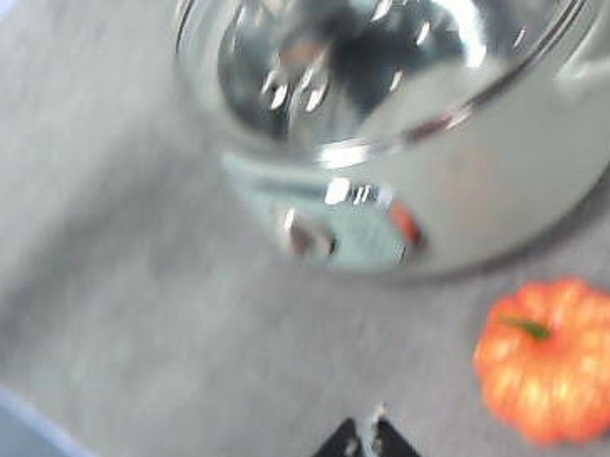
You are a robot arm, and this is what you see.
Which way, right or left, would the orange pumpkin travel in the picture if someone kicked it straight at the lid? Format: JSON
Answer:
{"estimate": "left"}
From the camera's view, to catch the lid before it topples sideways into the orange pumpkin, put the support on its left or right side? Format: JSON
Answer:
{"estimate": "right"}
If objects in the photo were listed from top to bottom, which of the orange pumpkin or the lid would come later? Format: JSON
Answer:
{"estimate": "the orange pumpkin"}
